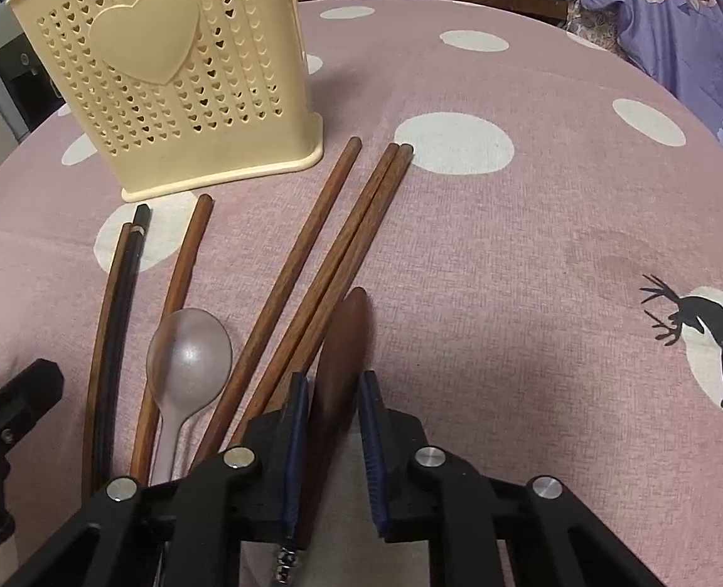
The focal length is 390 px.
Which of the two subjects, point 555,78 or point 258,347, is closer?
point 258,347

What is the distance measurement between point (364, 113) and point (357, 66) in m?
0.087

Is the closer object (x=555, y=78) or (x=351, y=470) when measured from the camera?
(x=351, y=470)

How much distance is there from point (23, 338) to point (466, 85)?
1.116 ft

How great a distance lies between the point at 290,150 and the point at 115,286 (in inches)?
4.59

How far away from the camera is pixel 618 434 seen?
11.0 cm

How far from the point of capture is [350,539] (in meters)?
0.102

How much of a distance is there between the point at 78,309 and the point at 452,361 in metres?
0.183

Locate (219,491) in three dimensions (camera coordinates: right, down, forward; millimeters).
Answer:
(-27, 39, 65)

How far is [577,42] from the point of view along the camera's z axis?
320 millimetres

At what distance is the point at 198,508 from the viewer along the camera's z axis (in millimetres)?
59

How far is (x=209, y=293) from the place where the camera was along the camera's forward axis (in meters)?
0.161

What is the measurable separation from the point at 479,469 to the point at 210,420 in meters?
0.094

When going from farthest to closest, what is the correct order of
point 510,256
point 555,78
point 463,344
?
1. point 555,78
2. point 510,256
3. point 463,344

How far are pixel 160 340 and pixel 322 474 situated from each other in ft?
0.258

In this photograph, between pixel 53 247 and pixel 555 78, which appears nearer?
pixel 53 247

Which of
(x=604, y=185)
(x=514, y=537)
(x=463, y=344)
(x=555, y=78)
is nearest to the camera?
(x=514, y=537)

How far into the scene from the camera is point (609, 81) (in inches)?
10.31

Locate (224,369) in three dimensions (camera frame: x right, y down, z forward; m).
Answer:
(-0.049, 0.028, 0.132)

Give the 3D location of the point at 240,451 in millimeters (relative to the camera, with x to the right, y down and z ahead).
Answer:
(-26, 36, 78)

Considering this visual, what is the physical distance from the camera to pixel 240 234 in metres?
0.179

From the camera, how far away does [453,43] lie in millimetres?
307

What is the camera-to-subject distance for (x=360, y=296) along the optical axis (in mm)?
144
